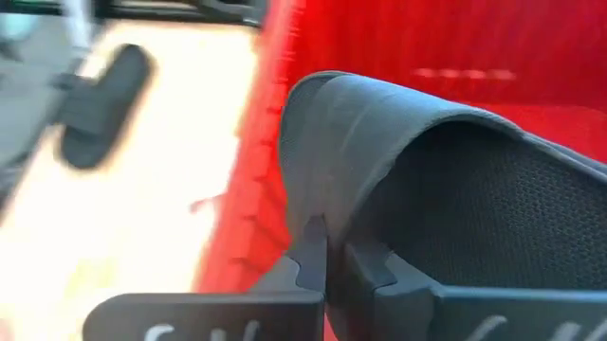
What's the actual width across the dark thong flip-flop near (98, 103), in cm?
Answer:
~8.9 cm
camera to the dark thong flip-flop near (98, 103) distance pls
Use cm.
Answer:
~47.3 cm
